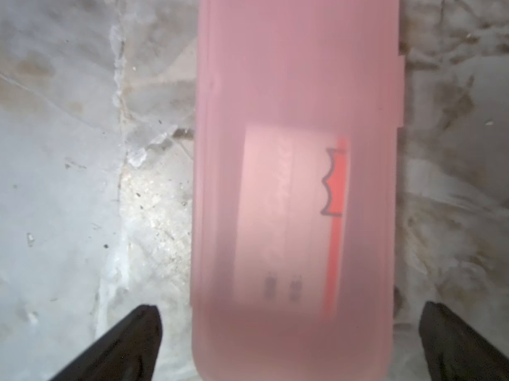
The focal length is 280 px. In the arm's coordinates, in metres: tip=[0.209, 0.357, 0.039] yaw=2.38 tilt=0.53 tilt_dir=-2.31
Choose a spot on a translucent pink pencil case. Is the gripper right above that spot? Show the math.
Translucent pink pencil case: pixel (299, 88)
Where the gripper would land: (294, 292)
Gap right in the picture ≈ 0.001 m
Gap up in the picture ≈ 0.080 m
Picture right, in the arm's axes = (cos(yaw), sin(yaw)) = (cos(2.38), sin(2.38)) = (-0.724, 0.690)
Picture up, in the arm's axes = (-sin(yaw), cos(yaw)) = (-0.690, -0.724)
Move = gap right × picture right + gap up × picture up = 0.001 × (-0.724, 0.690) + 0.080 × (-0.690, -0.724) = (-0.056, -0.057) m
Target = tip + move = (0.209, 0.357) + (-0.056, -0.057) = (0.153, 0.300) m
Distance to move = √((-0.056)² + (-0.057)²) = 0.080 m
Lined up (within 0.02 m)? 0.080 ≥ 0.02, so no
